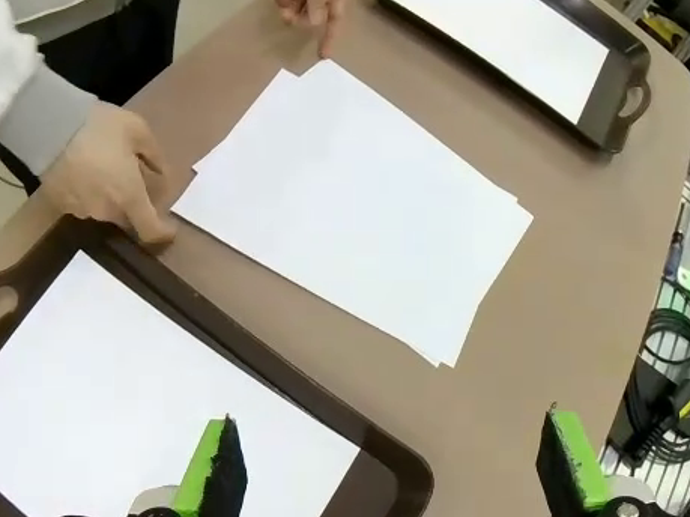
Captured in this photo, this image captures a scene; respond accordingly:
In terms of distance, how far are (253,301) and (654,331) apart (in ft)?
1.991

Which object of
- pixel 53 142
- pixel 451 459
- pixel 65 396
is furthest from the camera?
pixel 451 459

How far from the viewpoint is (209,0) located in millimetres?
1762

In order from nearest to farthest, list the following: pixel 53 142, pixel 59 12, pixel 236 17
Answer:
pixel 53 142
pixel 59 12
pixel 236 17

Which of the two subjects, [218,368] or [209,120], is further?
[209,120]

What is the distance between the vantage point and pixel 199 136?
515 millimetres

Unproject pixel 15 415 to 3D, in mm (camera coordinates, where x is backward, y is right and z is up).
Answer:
(-377, -273, -128)

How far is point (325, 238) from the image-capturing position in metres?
0.504

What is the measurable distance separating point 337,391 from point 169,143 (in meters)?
0.284

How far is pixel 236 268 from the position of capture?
47.5cm

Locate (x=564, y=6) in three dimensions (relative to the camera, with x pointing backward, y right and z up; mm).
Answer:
(-722, 332, 388)

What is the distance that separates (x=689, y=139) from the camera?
2.318 feet

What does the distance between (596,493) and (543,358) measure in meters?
0.438

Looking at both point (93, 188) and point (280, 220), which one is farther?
point (280, 220)

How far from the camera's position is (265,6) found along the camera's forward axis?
60.1 centimetres

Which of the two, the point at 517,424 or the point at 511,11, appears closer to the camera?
the point at 517,424

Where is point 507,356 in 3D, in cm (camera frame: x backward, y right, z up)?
(-50.0, 15.6, -9.5)

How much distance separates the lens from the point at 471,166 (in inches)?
22.66

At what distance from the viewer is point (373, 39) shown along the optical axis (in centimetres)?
61.5

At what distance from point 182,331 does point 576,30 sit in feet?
2.253

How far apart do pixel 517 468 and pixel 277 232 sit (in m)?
0.314

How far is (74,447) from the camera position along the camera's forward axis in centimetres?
38.1

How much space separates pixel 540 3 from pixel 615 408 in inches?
22.95
